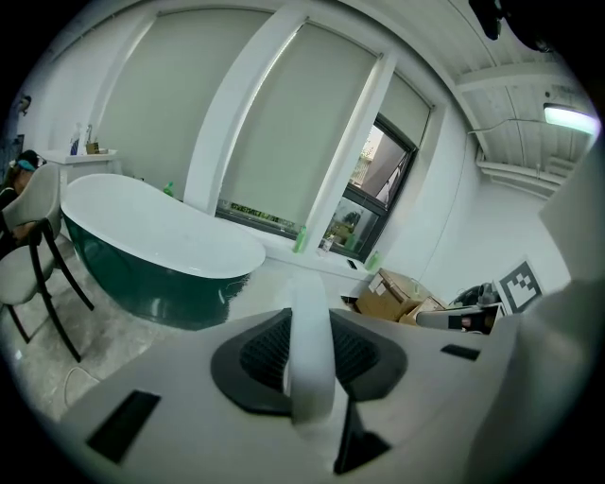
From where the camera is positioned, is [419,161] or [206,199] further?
[419,161]

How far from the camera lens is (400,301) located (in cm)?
92.9

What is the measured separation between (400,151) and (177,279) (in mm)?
2071

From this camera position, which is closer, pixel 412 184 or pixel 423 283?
pixel 412 184

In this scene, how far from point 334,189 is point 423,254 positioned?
1.40m

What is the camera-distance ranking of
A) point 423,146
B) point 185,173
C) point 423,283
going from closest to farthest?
point 185,173
point 423,146
point 423,283

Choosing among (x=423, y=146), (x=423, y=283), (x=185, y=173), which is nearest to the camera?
(x=185, y=173)

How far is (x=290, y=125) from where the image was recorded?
35.02 inches

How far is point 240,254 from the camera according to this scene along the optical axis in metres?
0.78

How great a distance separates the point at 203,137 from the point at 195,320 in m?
1.09

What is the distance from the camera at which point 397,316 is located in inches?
35.85

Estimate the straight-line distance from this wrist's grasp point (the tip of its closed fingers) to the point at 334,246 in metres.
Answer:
1.44

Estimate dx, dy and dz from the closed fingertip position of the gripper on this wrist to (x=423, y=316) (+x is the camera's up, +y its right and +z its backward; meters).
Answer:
(-0.066, 0.180, -0.058)

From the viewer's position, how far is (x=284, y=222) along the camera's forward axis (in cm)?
135.7

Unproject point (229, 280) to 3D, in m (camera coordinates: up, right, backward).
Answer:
(-0.171, -0.311, -0.555)

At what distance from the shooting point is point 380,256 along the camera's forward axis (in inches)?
53.87

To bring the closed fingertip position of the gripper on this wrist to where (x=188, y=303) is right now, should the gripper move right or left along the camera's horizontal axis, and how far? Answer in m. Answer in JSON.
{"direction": "left", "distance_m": 0.501}

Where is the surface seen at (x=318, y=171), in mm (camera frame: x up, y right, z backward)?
(543, 122, -1061)

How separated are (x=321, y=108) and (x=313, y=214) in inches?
33.86

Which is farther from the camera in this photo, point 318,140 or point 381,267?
point 381,267

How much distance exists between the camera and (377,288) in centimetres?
118.1

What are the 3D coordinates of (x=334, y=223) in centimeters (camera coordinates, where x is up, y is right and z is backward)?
(17.5, 33.3, -148.0)

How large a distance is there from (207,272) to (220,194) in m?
0.79

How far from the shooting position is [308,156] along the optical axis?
1.00 metres

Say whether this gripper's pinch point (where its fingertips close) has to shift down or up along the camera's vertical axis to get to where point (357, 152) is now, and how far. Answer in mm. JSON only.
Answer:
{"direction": "up", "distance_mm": 677}

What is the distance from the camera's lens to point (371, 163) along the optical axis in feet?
4.25

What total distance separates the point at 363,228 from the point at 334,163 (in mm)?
894
